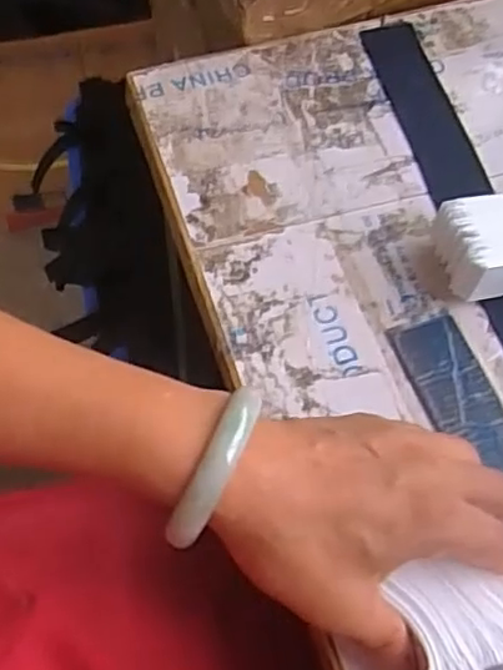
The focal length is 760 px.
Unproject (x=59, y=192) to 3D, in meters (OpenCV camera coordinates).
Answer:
(-0.324, -0.240, 1.250)

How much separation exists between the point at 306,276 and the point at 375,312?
44mm

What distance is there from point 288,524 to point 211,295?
0.175 metres

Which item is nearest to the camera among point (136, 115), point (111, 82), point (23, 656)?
point (23, 656)

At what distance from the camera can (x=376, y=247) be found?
454mm

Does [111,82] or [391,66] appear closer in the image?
[391,66]

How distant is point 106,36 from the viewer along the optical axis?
3.355ft

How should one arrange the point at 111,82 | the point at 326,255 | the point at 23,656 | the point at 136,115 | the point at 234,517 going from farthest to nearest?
the point at 111,82
the point at 136,115
the point at 326,255
the point at 23,656
the point at 234,517

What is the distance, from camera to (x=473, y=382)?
41.1cm

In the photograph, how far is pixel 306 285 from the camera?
1.436 feet

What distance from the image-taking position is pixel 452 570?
1.069 ft

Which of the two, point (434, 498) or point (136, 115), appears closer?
point (434, 498)

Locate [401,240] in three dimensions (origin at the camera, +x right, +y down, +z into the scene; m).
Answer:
(0.088, -0.057, 0.457)

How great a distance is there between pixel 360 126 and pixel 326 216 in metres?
0.078

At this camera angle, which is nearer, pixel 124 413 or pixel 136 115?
pixel 124 413

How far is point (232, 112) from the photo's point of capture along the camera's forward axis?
0.500 m

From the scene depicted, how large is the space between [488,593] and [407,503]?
0.065 m

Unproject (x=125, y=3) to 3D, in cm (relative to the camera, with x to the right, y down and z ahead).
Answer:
(-17.3, -45.6, 101.7)

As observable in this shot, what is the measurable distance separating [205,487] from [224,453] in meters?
0.014

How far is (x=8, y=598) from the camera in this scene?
1.190ft

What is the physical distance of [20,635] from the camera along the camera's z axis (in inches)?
13.93

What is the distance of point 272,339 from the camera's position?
0.421 m

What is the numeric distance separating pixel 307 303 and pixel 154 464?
17.5 cm
